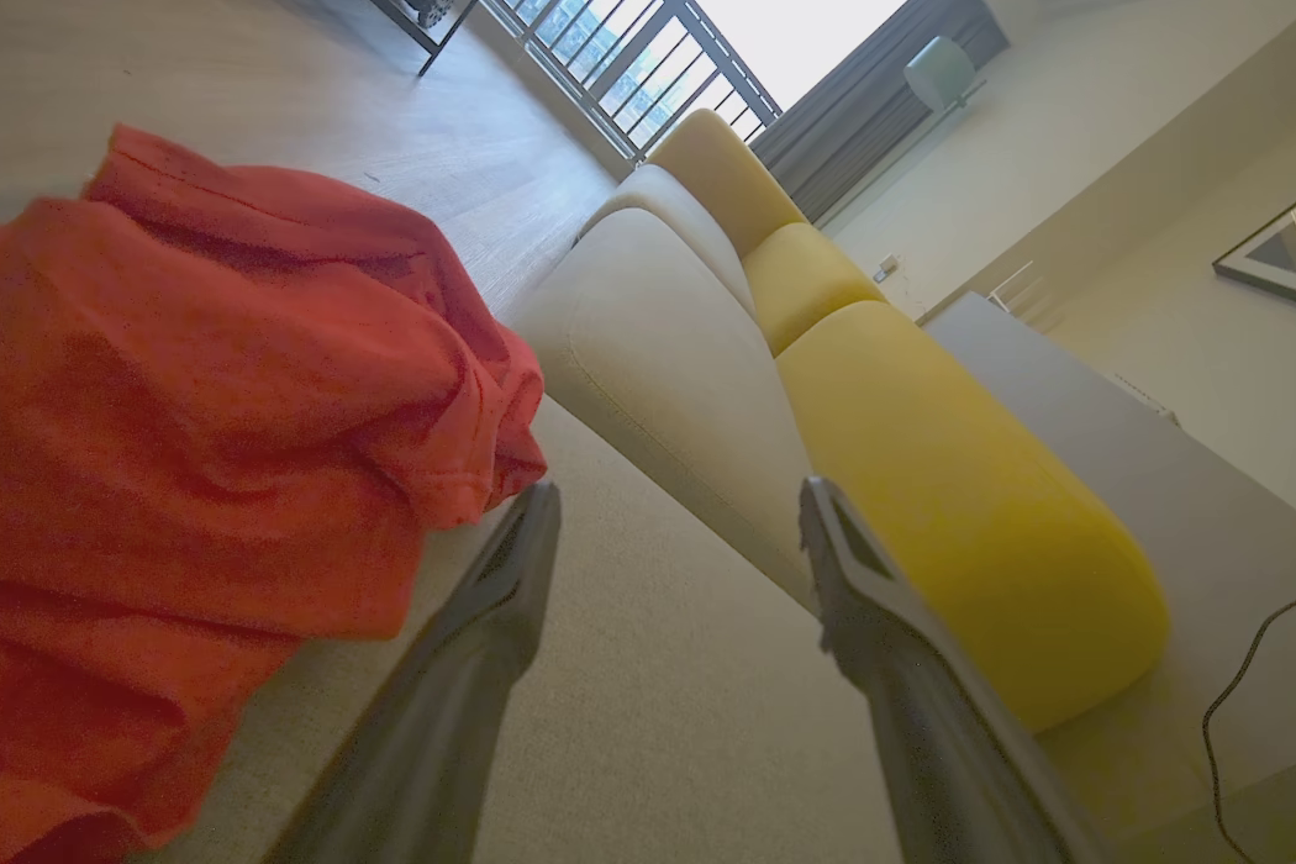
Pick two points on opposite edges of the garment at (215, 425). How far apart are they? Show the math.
Physical span ~ 17.0 cm
Edge pixels: (215, 163), (215, 770)
Span in the image = 770 - 163 = 607 px
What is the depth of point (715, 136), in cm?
269.3
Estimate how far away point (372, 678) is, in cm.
21.7
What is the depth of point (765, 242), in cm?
272.4
